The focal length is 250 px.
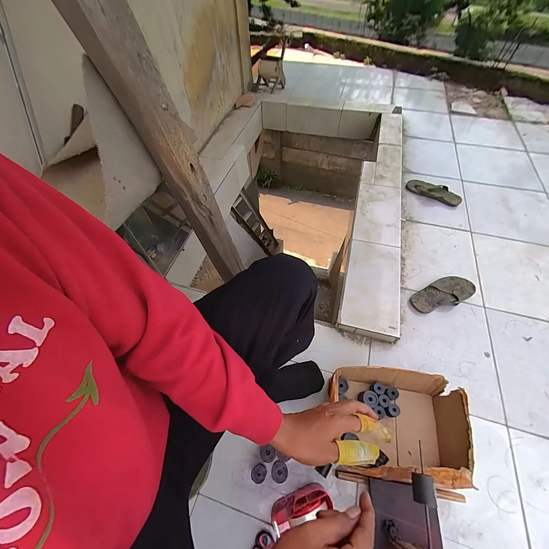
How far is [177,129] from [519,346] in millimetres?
1250

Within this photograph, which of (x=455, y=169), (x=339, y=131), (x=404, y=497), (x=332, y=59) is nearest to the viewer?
(x=404, y=497)

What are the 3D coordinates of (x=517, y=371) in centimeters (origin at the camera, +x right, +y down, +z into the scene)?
(77.7, 30.9, 78.9)

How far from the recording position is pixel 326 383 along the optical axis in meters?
0.80

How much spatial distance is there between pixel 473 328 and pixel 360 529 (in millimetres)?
843

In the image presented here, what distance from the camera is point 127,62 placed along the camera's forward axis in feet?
1.67

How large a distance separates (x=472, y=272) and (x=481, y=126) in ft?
4.19

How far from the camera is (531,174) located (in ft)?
4.43

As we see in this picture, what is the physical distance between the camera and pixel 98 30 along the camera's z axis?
1.519ft

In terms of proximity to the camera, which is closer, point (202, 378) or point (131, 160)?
point (202, 378)

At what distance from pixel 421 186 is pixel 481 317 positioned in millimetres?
713

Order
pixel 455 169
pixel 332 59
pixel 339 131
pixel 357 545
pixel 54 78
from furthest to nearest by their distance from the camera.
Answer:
pixel 332 59 → pixel 339 131 → pixel 455 169 → pixel 54 78 → pixel 357 545

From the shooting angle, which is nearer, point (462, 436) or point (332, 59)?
point (462, 436)

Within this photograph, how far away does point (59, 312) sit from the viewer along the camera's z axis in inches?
7.29

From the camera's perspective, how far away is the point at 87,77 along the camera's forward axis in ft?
1.66

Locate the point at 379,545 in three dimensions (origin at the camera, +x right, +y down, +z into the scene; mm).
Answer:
(231, 594, 541)

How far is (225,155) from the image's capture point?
1486 mm

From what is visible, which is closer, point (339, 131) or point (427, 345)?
point (427, 345)

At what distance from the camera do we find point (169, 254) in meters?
1.01

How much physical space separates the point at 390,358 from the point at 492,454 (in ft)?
1.08

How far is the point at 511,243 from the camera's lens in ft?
3.53

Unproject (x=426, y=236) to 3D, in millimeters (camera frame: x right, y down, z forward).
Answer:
(681, -169, 1104)

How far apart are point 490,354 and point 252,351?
854 millimetres
